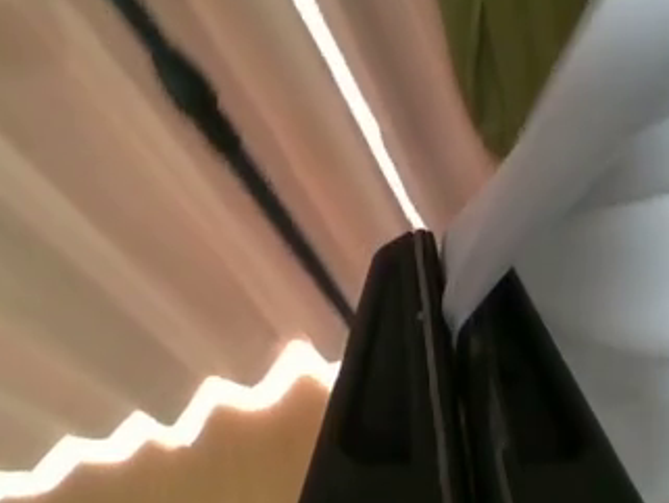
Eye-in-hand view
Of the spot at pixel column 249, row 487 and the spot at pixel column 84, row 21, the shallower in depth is the spot at pixel column 84, row 21.
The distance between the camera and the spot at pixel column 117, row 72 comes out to 74.0 cm.
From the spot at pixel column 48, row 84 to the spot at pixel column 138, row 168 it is 13.8 cm.
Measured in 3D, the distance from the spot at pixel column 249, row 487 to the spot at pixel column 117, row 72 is 76.2 cm.
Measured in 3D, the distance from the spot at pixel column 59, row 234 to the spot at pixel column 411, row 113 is 46.9 cm.
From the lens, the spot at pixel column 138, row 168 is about 82.9 cm away.
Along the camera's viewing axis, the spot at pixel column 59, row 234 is 88.3 cm out.
